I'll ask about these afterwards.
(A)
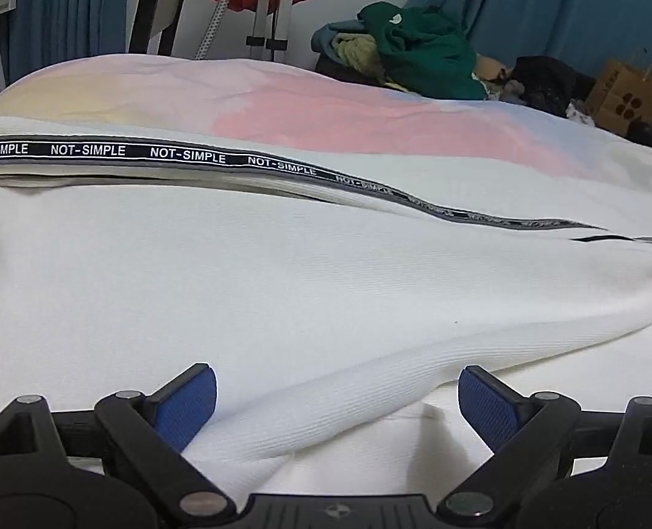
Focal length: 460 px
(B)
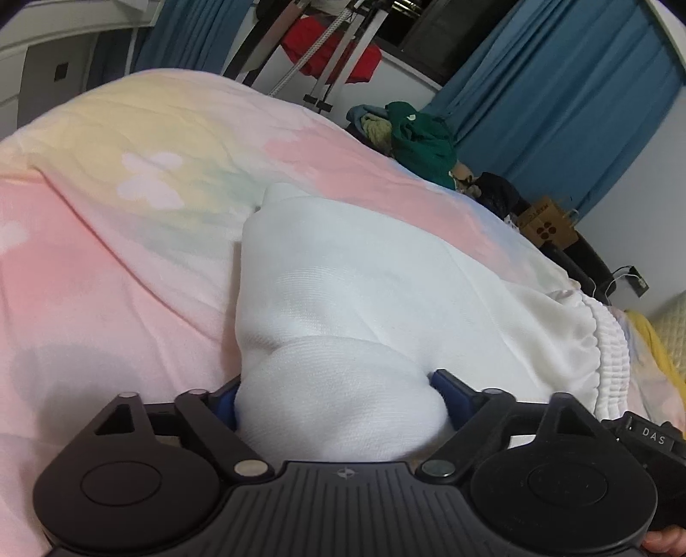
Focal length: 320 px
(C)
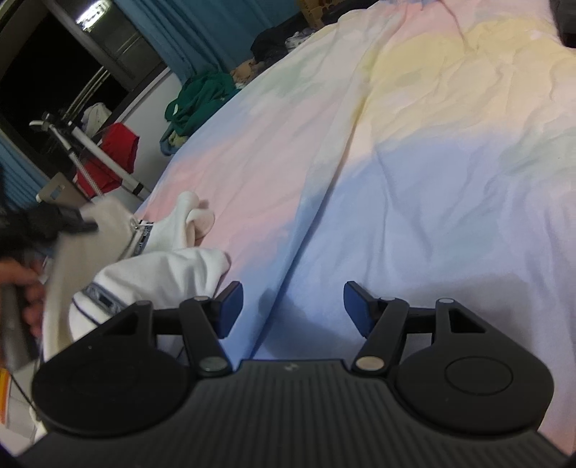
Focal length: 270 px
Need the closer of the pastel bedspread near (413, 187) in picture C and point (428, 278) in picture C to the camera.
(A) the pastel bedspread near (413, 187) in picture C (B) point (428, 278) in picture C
(B) point (428, 278) in picture C
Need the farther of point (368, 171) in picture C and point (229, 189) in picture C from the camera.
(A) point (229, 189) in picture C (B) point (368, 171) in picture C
(A) point (229, 189) in picture C
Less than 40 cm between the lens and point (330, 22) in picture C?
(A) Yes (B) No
(B) No
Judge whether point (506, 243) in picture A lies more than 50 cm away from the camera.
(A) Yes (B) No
(B) No
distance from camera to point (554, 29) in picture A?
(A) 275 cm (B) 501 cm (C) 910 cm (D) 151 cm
(D) 151 cm
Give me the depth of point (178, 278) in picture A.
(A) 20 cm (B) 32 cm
(A) 20 cm
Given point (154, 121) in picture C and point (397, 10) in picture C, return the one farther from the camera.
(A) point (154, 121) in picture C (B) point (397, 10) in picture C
(A) point (154, 121) in picture C
